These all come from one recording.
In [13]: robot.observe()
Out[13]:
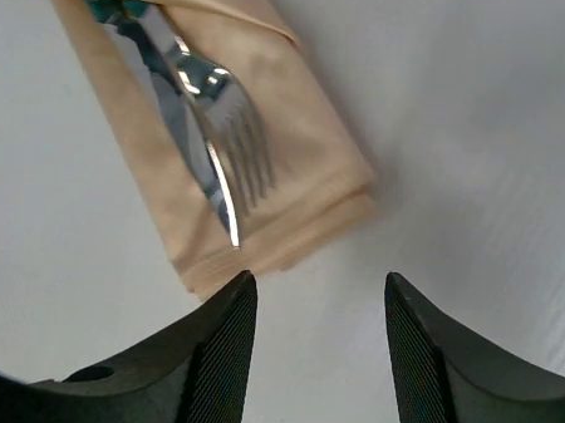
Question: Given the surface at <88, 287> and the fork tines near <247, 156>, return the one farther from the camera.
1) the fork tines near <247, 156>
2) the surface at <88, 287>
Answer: 2)

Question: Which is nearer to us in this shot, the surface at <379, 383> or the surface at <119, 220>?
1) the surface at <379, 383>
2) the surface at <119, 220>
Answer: 1)

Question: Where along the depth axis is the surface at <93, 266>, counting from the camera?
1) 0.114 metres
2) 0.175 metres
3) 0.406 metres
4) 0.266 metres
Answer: 4)

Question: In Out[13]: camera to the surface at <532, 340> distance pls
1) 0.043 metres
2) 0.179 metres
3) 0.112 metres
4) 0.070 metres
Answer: 2)

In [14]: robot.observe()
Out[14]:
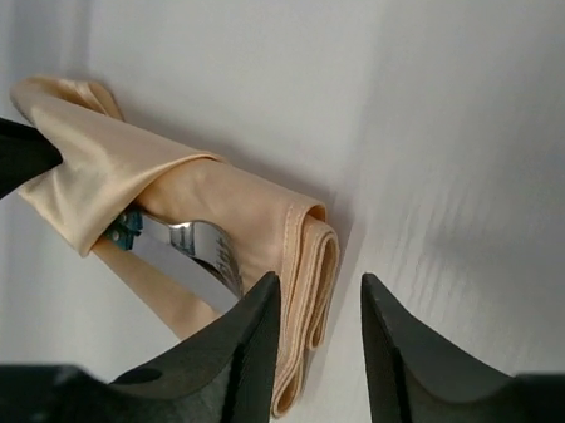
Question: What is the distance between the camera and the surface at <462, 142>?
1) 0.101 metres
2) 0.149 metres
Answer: 2)

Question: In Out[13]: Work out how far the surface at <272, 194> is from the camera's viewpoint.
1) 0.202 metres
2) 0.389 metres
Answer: 1)

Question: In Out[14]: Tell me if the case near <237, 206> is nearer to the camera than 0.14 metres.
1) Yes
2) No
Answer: 2)

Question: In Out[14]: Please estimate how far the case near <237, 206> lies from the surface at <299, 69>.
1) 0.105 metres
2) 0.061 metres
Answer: 2)

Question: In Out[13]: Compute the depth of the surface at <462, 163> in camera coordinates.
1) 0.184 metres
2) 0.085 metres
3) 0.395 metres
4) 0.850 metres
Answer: 1)

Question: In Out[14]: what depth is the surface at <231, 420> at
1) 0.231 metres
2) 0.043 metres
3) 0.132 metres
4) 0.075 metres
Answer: 4)

